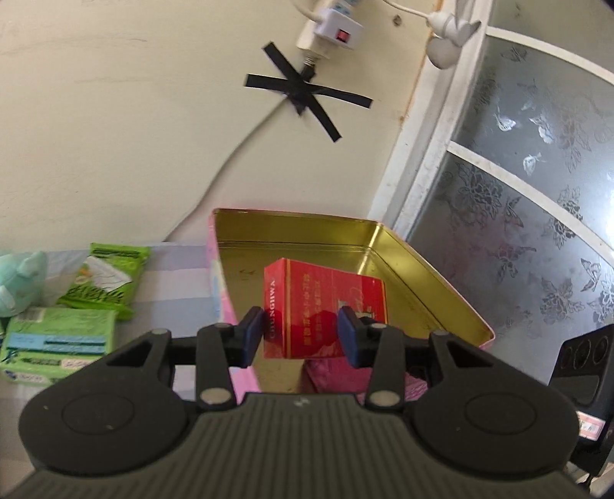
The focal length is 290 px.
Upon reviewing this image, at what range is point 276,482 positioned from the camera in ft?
0.12

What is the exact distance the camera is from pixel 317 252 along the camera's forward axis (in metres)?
0.49

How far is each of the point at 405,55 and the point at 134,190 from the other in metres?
0.52

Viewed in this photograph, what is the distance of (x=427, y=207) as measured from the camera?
55.3 centimetres

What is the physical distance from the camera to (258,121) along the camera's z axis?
37.7 cm

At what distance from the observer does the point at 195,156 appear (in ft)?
1.18

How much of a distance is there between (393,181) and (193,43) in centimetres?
44.8

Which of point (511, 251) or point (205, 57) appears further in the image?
point (511, 251)

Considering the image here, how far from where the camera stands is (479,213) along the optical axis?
1.494 feet

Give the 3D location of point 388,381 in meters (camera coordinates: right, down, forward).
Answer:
(0.023, 0.034, 0.065)

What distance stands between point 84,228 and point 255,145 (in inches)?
11.05

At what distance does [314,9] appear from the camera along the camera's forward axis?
297mm

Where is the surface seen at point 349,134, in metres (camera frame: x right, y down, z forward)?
(0.087, -0.197, 0.472)

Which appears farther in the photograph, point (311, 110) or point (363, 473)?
point (311, 110)

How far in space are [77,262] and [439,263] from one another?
0.64 m

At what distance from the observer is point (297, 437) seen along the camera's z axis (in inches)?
1.81

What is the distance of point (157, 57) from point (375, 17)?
0.35 meters

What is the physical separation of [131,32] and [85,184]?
20.1 cm

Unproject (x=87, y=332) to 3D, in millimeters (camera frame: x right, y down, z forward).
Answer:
(-190, 77, 195)

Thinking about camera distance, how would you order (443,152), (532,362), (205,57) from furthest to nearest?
(443,152) → (532,362) → (205,57)

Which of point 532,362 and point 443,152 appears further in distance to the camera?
point 443,152

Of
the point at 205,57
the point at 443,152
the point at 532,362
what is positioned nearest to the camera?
the point at 205,57

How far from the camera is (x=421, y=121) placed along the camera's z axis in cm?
48.1
